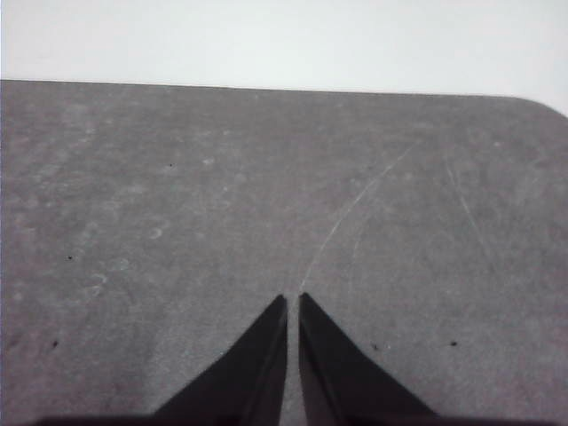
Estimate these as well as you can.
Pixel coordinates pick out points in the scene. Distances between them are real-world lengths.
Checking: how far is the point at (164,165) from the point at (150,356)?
24.9 centimeters

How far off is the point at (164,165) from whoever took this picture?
44.2 centimeters

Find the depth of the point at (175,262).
31.3 centimeters

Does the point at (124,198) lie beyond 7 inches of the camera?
Yes

